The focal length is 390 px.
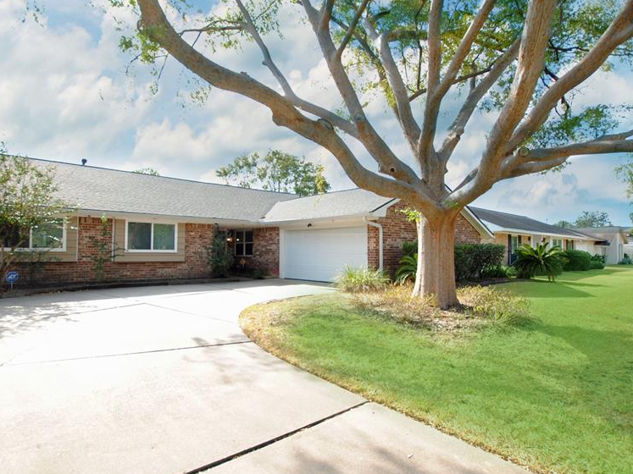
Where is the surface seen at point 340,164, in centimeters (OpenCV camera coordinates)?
(45, -137, 751)

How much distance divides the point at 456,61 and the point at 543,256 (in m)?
11.6

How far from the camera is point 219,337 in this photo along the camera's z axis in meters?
6.19

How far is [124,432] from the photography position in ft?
10.2

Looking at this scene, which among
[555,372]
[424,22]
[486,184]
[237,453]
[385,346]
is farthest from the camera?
[424,22]

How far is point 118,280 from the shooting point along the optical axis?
44.7 ft

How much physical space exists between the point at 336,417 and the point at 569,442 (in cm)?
184

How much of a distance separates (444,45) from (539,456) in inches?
420

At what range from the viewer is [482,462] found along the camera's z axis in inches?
111

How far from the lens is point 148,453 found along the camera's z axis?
2817mm

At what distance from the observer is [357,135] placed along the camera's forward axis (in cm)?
839

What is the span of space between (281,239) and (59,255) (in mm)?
7985

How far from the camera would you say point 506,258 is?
78.2ft

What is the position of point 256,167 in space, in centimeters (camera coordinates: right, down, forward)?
(-603, -697, 3950)

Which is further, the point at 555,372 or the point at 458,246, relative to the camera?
the point at 458,246

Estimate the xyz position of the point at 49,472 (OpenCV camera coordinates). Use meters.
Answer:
(-1.76, 1.55, 2.55)

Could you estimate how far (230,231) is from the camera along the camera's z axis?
61.6 ft

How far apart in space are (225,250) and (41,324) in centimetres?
944

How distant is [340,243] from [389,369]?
10.0m

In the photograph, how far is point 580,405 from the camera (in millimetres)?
3745

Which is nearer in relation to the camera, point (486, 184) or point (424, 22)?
point (486, 184)

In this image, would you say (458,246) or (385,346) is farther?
(458,246)

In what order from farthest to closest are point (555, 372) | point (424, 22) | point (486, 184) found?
point (424, 22) → point (486, 184) → point (555, 372)
